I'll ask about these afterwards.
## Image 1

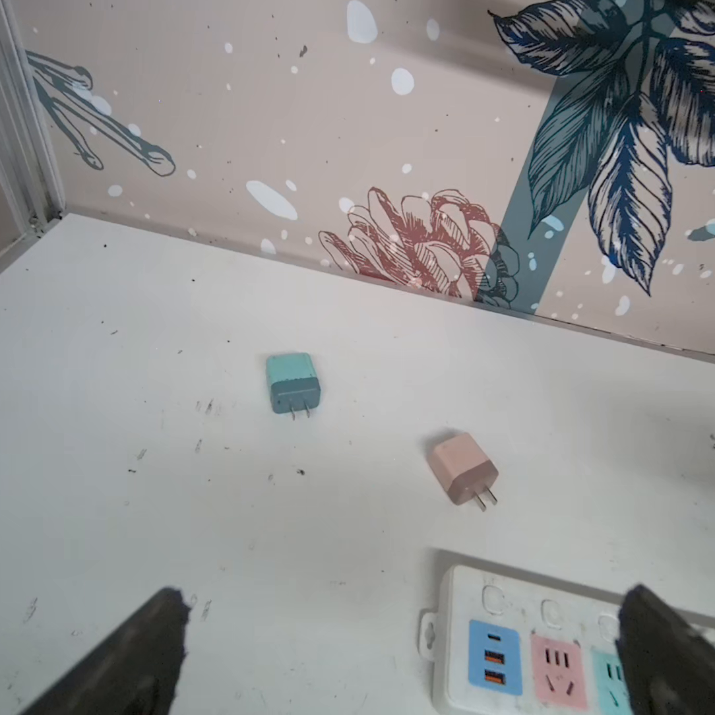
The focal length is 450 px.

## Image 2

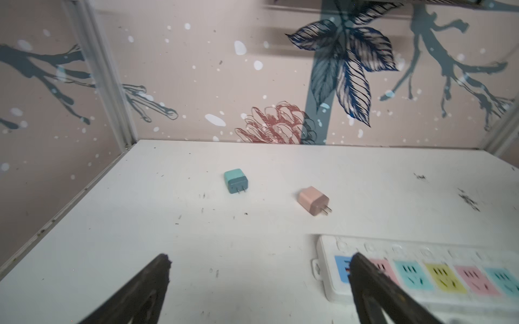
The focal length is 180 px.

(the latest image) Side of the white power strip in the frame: right.
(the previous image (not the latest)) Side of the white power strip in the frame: right.
